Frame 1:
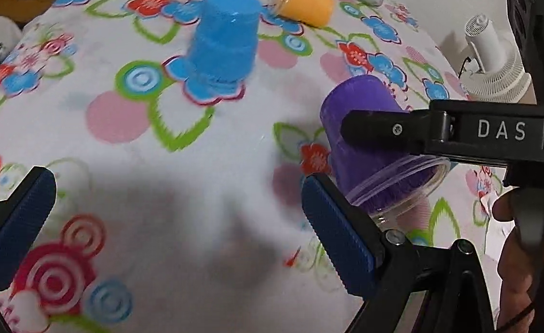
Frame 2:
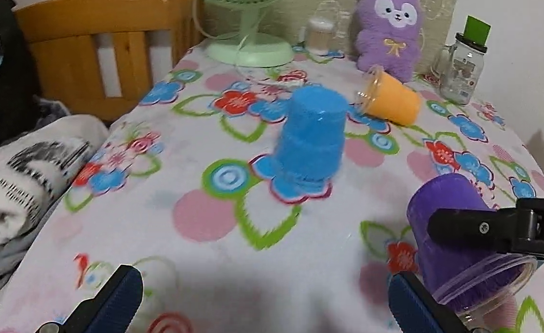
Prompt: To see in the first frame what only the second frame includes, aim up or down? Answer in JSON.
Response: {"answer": "up"}

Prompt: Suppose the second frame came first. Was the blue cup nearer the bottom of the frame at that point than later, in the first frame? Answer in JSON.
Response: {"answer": "yes"}

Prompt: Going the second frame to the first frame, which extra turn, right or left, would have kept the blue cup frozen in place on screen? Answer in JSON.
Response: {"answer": "left"}

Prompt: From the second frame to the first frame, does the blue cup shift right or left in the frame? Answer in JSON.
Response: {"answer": "left"}

